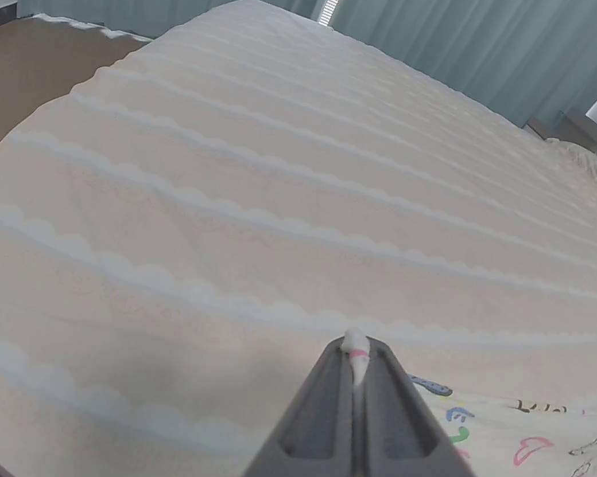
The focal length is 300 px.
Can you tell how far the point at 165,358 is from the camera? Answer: 15.8 cm
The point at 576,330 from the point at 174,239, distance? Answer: 44.8 cm
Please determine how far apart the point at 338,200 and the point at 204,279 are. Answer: 14.9 cm
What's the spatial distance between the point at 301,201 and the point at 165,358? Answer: 16.9 cm
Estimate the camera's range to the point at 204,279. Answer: 19.6 cm
